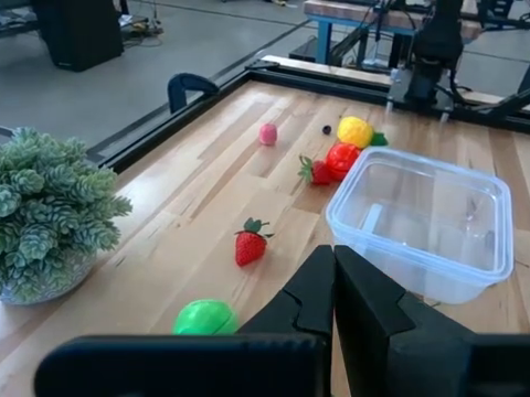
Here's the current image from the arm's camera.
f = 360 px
Shifting the gripper to the camera's right: is that moving closer to the bushy grey-green plant at <34, 203>?

no

To carry the red tomato at <343, 153> over to the strawberry at <251, 243>, should the arm head toward the right side of the frame?

no

Suppose scene points in front of the lens get negative z values. Which object's z is the maximum of the two, the red tomato at <343, 153> or the bushy grey-green plant at <34, 203>?

the bushy grey-green plant

If they were exactly equal in size, which would fill more of the frame: the bushy grey-green plant at <34, 203> or the red tomato at <343, 153>?

the bushy grey-green plant

If the red tomato at <343, 153> should be pushed away from the bushy grey-green plant at <34, 203>, do the fingers go on its right or left side in the camera image?

left

